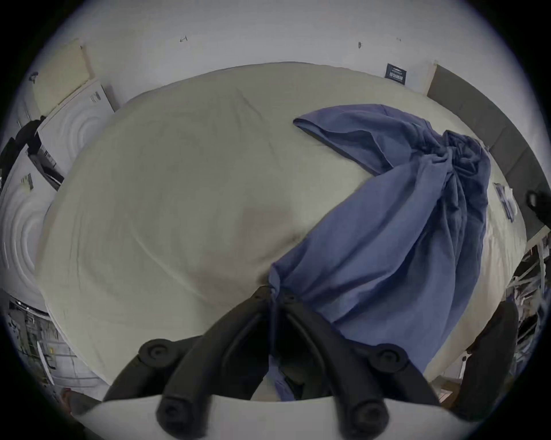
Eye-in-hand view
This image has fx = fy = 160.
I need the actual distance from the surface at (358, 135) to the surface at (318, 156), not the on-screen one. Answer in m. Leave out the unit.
0.07

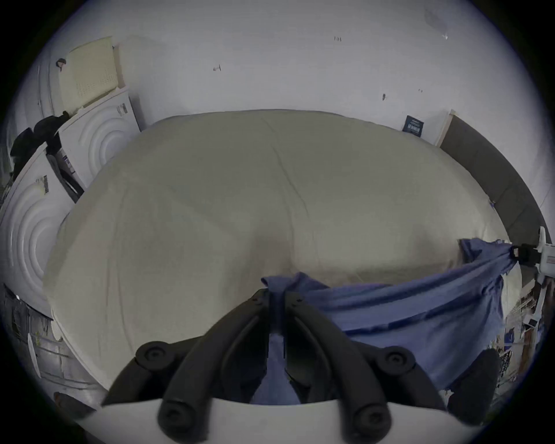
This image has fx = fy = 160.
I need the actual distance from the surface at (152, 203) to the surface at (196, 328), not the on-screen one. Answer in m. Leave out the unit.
0.28

